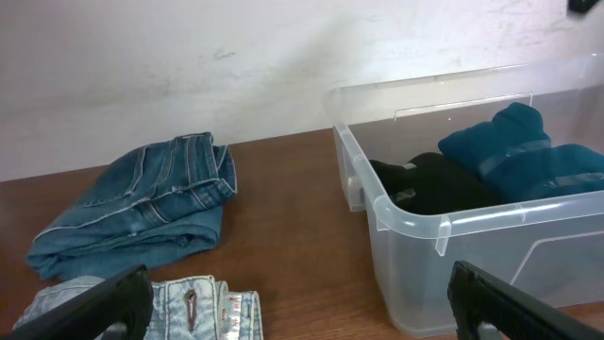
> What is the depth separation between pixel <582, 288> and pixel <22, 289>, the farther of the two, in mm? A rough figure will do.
108 millimeters
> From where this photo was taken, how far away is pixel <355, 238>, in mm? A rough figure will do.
353 millimeters
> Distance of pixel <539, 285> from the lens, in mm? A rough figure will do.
222 millimeters
